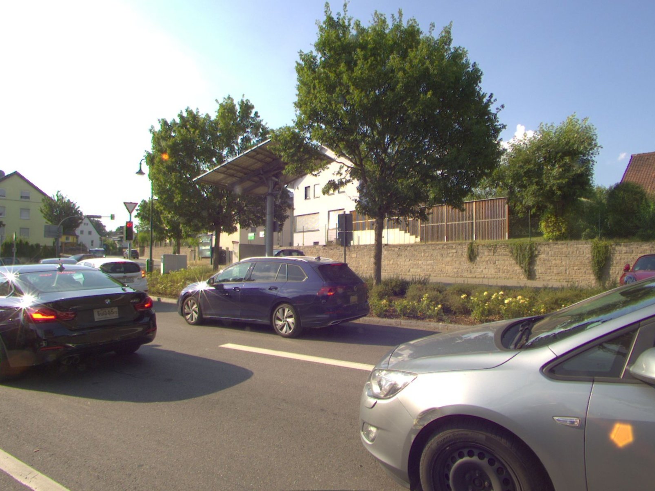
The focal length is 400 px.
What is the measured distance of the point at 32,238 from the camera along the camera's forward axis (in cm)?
6028

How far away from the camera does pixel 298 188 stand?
145 ft

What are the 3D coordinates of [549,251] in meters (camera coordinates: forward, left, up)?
(20.26, -11.20, -0.27)

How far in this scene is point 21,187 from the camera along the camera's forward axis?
59.8 meters

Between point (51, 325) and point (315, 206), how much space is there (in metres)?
37.6

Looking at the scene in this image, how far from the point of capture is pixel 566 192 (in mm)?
20505

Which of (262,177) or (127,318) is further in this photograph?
(262,177)

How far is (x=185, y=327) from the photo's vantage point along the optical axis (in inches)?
336

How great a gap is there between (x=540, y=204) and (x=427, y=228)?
859 cm

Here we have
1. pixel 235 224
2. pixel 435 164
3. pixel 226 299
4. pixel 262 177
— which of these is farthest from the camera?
pixel 235 224

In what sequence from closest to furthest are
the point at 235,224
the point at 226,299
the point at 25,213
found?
the point at 226,299 < the point at 235,224 < the point at 25,213

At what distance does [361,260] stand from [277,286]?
2271 cm

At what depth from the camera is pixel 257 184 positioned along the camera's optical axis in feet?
53.0

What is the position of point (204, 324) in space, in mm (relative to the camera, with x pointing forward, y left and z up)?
(8916, 2741, -1692)

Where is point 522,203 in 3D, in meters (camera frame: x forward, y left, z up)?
(24.89, -12.05, 2.49)

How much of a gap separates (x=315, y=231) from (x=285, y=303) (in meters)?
34.1

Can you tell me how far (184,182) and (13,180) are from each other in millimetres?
59228

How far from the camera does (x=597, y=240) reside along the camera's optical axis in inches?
745

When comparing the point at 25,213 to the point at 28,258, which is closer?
the point at 28,258

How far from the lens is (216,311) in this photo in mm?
8396

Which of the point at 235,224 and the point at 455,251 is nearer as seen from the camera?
the point at 235,224

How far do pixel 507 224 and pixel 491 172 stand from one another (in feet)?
52.5

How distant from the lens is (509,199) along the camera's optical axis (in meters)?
22.5
